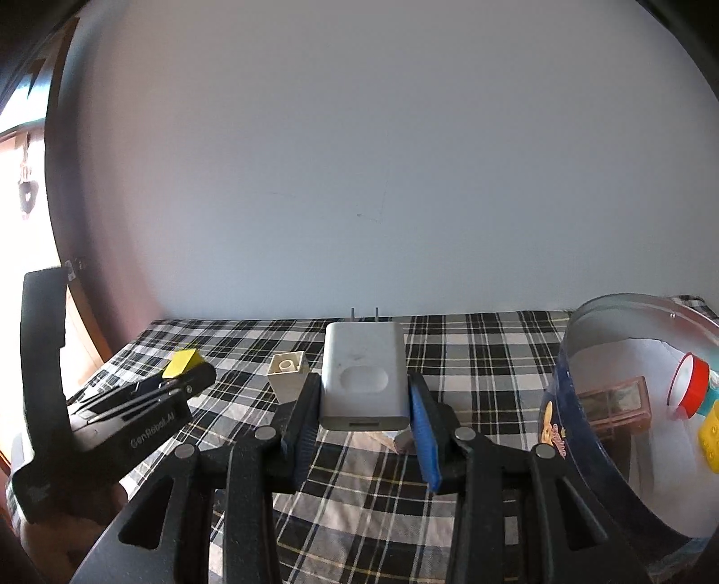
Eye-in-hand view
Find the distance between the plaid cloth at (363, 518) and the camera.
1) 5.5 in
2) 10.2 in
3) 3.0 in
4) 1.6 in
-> 1
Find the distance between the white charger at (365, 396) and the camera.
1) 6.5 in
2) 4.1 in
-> 2
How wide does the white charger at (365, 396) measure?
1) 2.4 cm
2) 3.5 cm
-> 2
